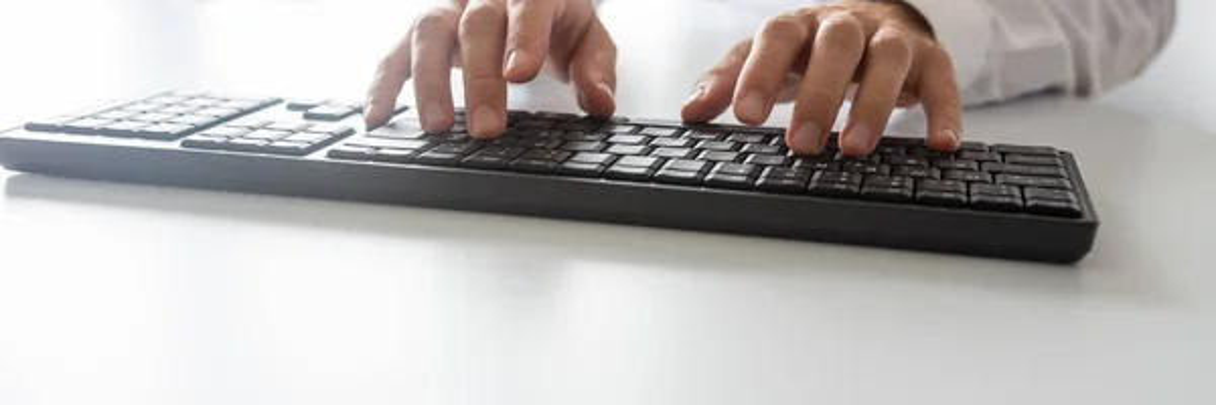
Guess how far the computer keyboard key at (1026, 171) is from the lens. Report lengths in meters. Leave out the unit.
0.641
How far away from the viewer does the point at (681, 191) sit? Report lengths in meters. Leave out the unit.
0.620
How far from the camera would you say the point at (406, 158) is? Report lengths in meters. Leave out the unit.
0.656
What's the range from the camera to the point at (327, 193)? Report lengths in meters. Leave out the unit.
0.659
